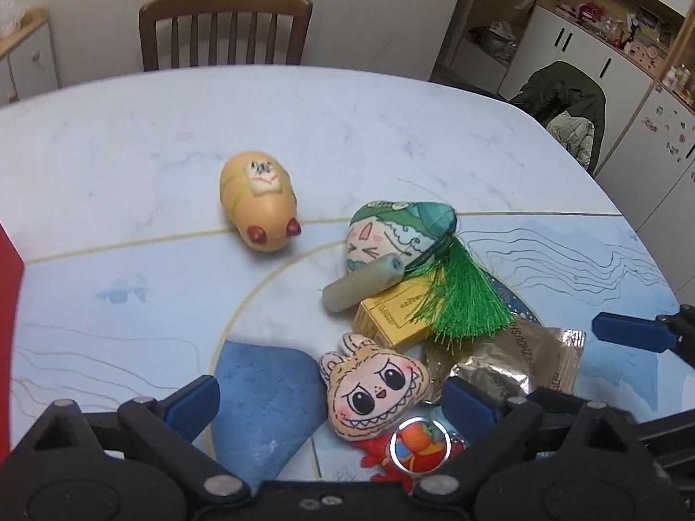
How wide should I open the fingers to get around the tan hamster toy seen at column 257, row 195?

4.5 centimetres

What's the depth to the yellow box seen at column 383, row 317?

18.9 centimetres

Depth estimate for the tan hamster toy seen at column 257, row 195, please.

20.6 centimetres

